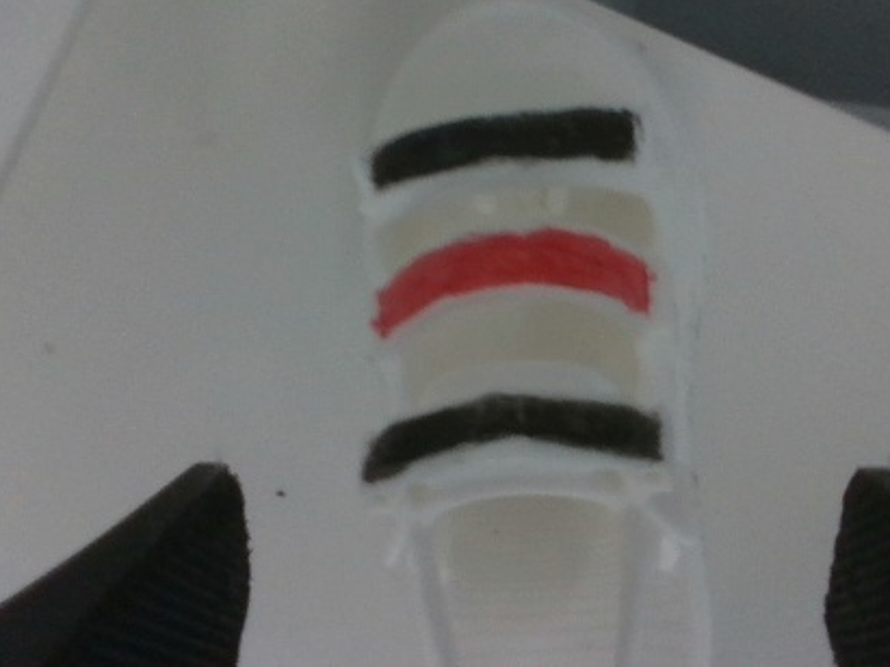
In gripper terms, how much left/right and up/down until the tool tip points at the shoe seen at (516,310)? (Unit: m) Reply in plain English.
0.000 m to the left and 0.012 m up should do it.
